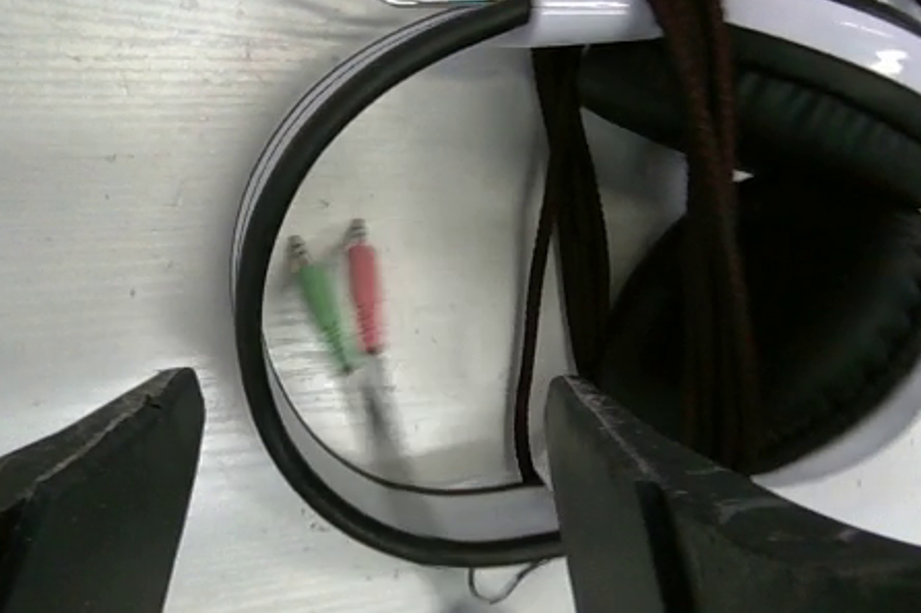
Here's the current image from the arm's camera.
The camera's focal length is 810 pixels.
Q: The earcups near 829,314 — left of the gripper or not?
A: No.
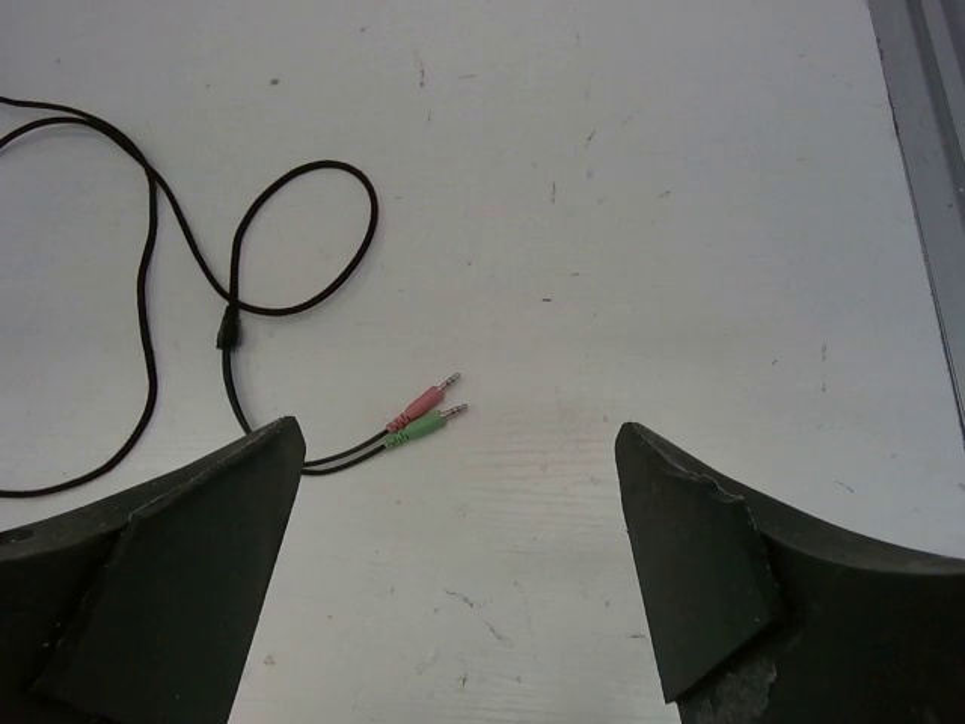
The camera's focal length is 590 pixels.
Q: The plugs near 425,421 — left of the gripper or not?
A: Yes.
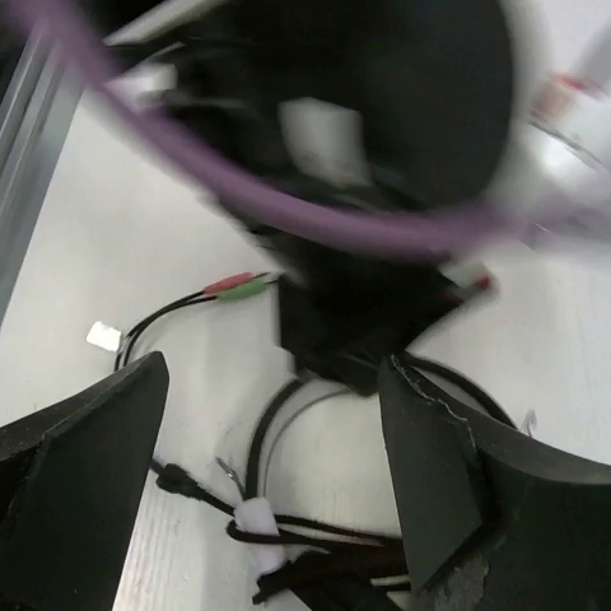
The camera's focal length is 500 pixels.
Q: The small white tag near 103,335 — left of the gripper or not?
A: Yes.
